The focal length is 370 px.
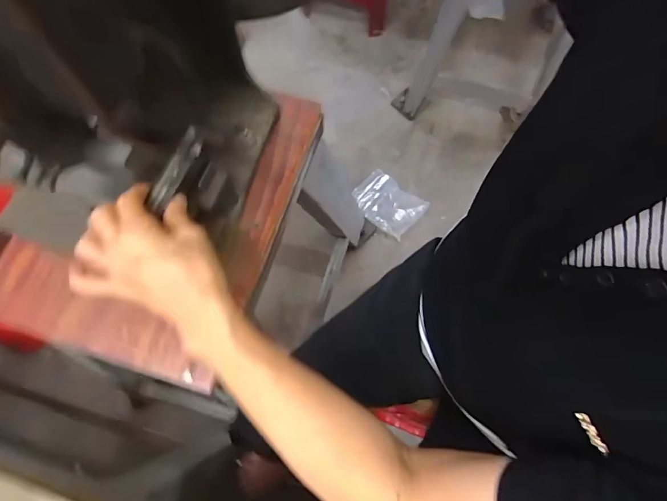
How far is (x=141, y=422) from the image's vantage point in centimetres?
92.8

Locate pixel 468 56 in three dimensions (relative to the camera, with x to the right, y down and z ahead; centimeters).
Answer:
(47.4, -68.0, 131.8)

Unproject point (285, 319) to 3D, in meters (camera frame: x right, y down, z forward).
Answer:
(-0.137, 0.199, 1.079)

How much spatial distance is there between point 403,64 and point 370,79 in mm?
128

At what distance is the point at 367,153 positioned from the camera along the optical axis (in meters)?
1.299

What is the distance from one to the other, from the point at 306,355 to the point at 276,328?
0.523 meters

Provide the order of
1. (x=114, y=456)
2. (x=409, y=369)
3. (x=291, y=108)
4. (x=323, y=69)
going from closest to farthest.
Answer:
1. (x=291, y=108)
2. (x=409, y=369)
3. (x=114, y=456)
4. (x=323, y=69)

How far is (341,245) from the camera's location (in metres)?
0.999

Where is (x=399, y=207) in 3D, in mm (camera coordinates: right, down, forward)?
(207, -134, 1179)

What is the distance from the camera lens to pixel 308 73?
131.1 centimetres

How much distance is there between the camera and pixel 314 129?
0.527 m

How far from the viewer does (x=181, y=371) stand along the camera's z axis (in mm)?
417

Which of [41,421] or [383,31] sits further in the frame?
[383,31]

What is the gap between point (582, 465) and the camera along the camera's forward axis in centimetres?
19.4

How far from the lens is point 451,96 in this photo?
127.9cm

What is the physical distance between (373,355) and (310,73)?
3.545ft

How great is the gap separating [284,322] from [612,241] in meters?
0.944

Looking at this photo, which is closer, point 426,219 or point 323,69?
point 426,219

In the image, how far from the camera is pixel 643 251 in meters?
0.189

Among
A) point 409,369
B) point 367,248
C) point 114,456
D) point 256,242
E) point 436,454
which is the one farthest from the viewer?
point 367,248

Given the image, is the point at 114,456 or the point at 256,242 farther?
the point at 114,456

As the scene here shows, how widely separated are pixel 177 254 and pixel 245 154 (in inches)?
8.33

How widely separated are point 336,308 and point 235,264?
0.623m
